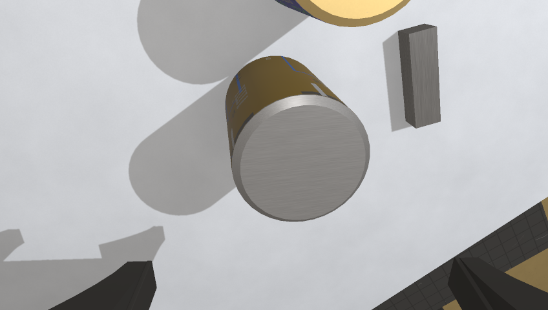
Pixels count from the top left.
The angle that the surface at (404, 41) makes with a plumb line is 0 degrees.
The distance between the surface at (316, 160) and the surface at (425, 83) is 14 centimeters.
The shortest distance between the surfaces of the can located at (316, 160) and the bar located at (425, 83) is 7 centimeters.
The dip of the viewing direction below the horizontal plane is 64 degrees.
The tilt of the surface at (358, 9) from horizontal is 0 degrees.
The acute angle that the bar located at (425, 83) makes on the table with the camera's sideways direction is 77 degrees.
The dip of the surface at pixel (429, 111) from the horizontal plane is 0 degrees.
